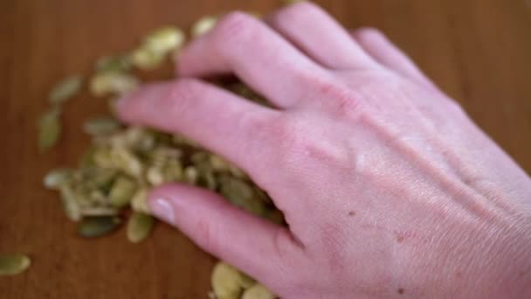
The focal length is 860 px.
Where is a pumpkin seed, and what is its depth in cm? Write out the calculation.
Pixel: (113, 83)
Edge pixels: (90, 86), (139, 81)
Apparent span = √((139 - 90)² + (86 - 81)²) = 49 px
Actual span ≈ 1.7 cm
Distance from the camera = focal length × actual span / apparent span = 860 × 1.7 / 49 = 29.8 cm
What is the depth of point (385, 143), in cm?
23.8
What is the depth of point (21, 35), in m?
0.312
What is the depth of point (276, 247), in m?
0.232
